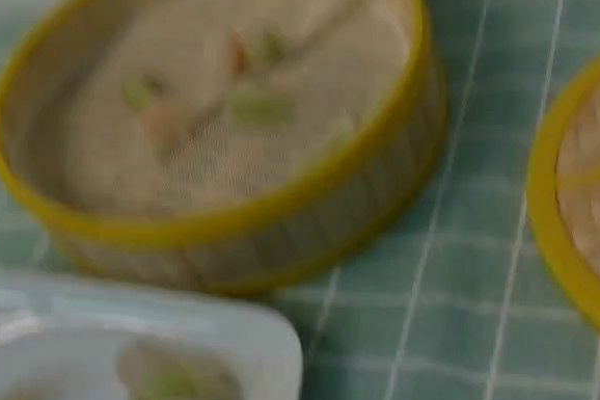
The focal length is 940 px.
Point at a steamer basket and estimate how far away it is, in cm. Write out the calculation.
Location: (239, 248)
Opposite edges: (7, 191), (431, 41)
Size in pixels = √((431 - 7)² + (191 - 41)²) = 450 px
True size ≈ 23.9 cm
Distance from the camera = focal length × true size / size in pixels = 940 × 23.9 / 450 = 49.9 cm
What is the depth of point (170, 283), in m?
0.502
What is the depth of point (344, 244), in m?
0.498
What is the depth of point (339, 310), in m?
0.488
